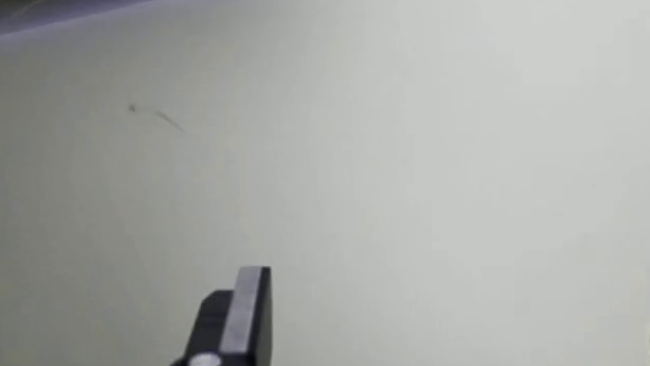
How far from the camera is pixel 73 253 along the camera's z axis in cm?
31.7

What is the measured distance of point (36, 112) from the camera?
29.2 cm

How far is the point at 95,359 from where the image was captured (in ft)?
1.112

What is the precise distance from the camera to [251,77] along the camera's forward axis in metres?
0.297

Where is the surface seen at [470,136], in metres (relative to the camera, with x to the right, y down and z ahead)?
(0.066, -0.021, 0.321)

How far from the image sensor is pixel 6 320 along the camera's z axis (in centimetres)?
32.5

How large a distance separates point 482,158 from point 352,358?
0.400 ft

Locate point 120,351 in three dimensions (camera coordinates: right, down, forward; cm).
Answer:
(-9.9, 8.2, 33.9)

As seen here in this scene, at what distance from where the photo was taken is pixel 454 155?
32.3 centimetres

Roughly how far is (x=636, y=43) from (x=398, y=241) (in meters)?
0.138

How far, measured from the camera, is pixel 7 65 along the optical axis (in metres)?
0.284

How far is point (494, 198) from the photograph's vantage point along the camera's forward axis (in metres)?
0.335

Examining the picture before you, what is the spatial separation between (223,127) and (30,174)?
0.277 feet

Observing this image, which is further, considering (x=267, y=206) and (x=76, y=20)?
(x=267, y=206)

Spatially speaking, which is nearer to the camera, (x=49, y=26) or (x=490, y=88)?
(x=49, y=26)

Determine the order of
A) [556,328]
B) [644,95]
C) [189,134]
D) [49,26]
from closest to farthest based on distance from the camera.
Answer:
1. [49,26]
2. [189,134]
3. [644,95]
4. [556,328]

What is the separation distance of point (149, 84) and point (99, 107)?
0.023 meters

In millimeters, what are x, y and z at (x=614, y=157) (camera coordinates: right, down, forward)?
(137, -12, 335)

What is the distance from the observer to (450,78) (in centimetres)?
30.9

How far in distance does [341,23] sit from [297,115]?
0.142 ft

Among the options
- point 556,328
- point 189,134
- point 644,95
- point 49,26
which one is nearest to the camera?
point 49,26

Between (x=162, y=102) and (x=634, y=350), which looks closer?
(x=162, y=102)

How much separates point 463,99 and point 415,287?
9.6 centimetres
